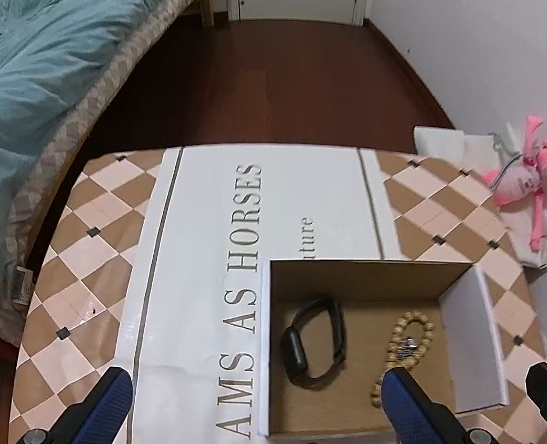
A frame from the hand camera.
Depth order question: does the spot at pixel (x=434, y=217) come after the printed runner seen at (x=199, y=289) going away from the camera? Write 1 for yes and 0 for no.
1
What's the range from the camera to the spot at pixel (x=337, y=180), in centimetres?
approx. 37.0 cm
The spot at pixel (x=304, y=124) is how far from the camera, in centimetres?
approx. 117.3 cm
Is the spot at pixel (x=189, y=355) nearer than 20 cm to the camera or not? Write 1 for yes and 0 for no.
0
